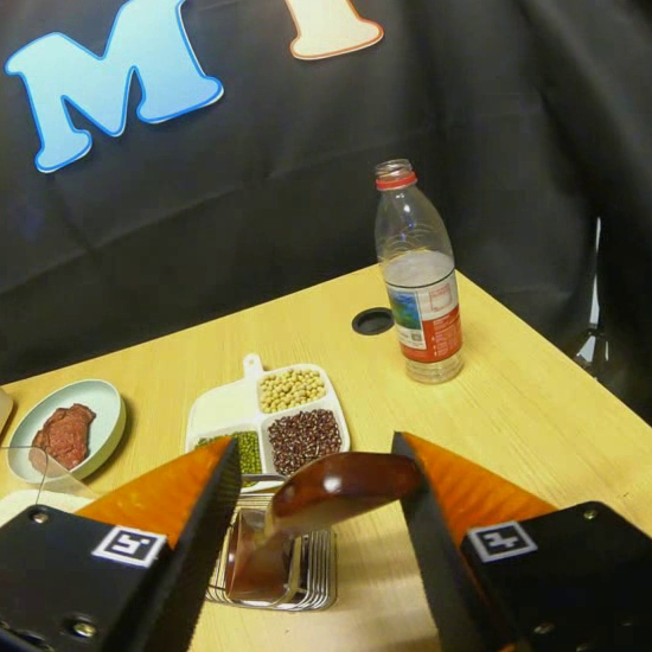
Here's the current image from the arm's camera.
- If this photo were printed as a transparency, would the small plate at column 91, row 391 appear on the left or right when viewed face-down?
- right
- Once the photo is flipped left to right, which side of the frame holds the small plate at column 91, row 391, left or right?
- right
